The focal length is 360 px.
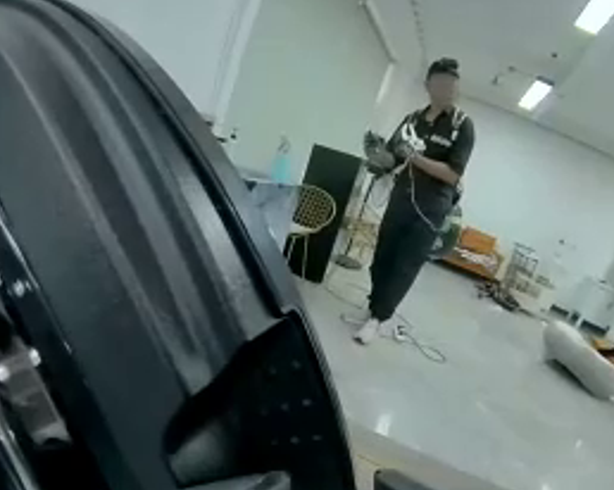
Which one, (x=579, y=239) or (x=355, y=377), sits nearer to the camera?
(x=355, y=377)

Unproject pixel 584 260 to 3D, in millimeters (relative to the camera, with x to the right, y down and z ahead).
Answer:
(4342, 120, 4751)

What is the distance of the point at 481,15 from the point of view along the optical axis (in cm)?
306.1

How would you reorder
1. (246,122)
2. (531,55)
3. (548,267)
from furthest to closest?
1. (548,267)
2. (531,55)
3. (246,122)

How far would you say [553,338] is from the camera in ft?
9.346

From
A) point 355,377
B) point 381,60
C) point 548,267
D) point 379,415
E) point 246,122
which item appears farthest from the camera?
point 548,267

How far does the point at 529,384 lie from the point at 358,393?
5.251 feet

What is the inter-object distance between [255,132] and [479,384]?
2188 millimetres

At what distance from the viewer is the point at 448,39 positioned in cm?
393.3

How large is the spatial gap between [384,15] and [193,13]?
111.26 inches

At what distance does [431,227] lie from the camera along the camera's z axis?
199.1 cm

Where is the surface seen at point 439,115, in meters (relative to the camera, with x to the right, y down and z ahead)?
(0.740, -0.756, 1.949)

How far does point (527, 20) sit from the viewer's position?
2.742 meters

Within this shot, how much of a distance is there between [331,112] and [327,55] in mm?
626

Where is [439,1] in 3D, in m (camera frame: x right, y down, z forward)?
(1.266, -2.480, 3.176)

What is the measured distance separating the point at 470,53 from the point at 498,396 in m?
4.008

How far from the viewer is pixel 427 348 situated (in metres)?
2.300

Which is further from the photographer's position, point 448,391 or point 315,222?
point 315,222

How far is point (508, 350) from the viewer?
9.061 ft

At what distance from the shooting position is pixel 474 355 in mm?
2455

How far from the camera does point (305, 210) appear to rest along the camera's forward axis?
104.41 inches

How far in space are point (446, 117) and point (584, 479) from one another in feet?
7.006
